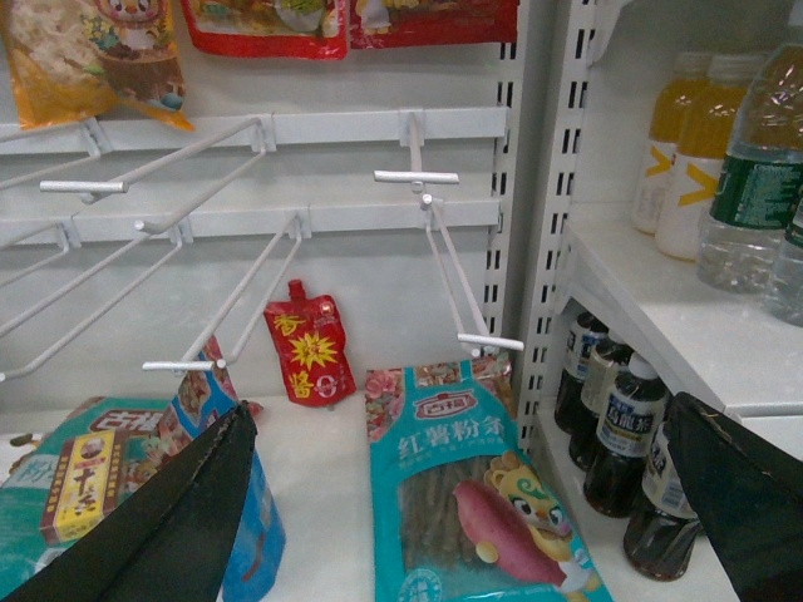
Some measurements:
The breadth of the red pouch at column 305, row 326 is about 0.090 m.
